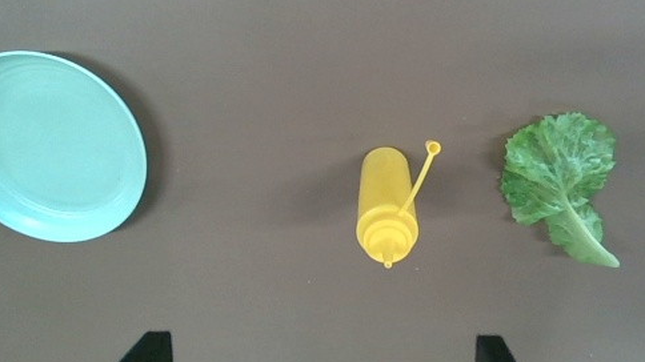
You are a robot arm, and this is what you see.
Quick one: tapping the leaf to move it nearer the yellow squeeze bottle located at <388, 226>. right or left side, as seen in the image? right
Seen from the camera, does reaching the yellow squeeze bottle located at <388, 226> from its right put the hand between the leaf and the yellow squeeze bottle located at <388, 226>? yes
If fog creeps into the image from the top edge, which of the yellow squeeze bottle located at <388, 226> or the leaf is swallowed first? the leaf
